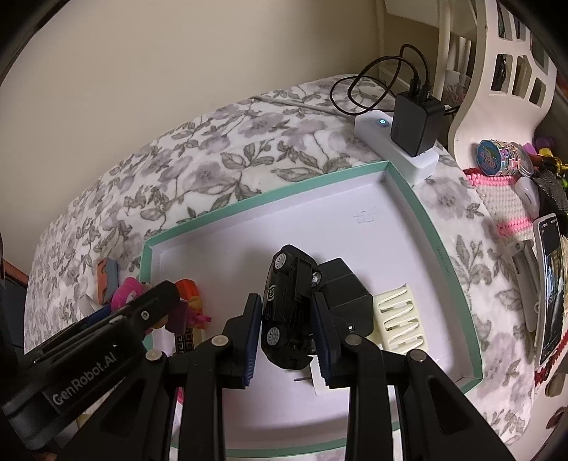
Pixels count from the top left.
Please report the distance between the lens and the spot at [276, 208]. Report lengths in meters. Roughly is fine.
Depth: 0.22 meters.
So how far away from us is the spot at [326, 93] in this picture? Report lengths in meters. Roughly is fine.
That's 0.33 meters.
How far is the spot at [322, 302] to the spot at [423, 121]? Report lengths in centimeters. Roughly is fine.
Looks like 19 centimeters.
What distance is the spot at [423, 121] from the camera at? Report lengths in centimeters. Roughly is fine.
Maybe 15 centimeters.
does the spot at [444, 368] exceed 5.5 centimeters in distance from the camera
Yes
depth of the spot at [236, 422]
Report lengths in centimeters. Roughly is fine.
That's 15 centimeters.
